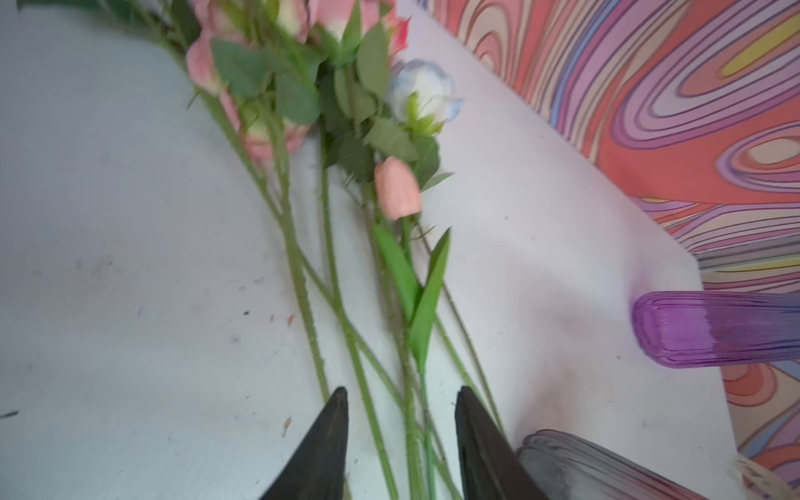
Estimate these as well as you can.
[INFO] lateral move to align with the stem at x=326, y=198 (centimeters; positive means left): +6.2
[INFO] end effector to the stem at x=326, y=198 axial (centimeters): 17.0
